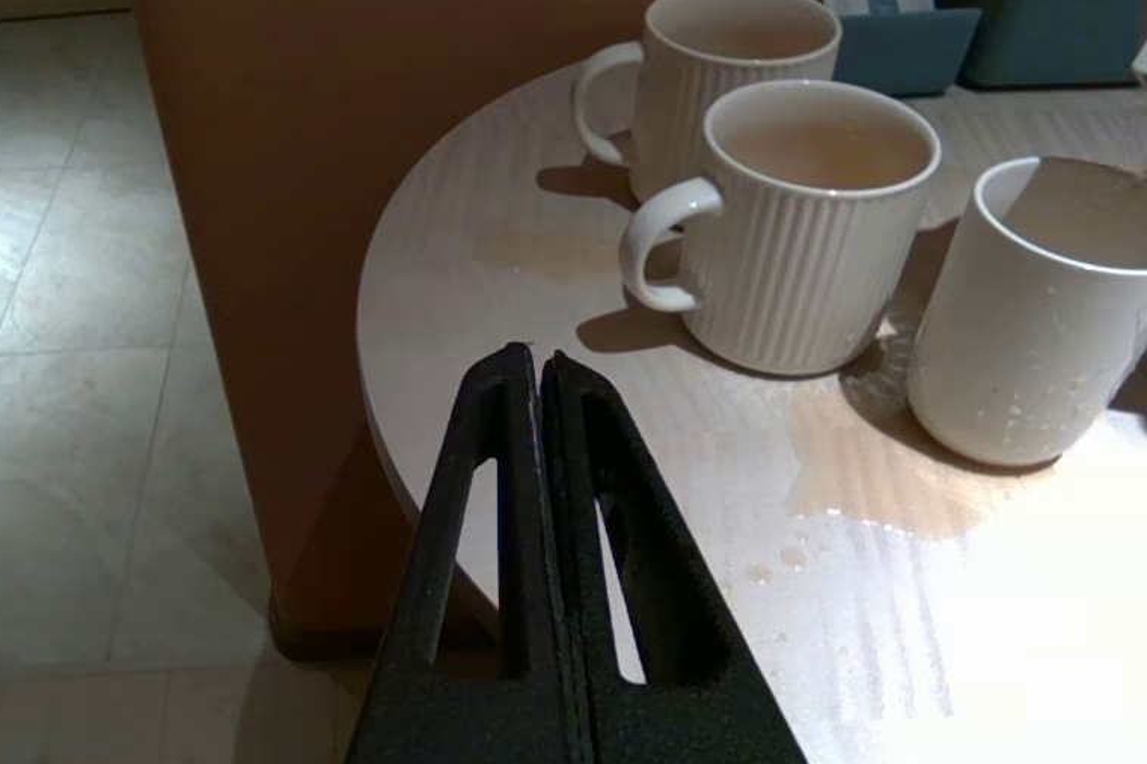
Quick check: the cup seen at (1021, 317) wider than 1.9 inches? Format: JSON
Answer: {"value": true}
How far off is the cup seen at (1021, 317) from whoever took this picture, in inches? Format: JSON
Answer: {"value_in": 13.6}
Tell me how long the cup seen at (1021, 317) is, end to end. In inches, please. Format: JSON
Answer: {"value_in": 4.7}
